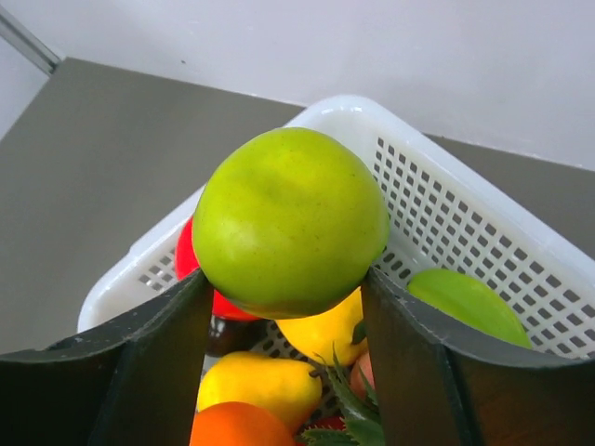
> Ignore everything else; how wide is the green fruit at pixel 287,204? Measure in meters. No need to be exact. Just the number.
0.06
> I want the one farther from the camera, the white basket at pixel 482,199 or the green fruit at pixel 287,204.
white basket
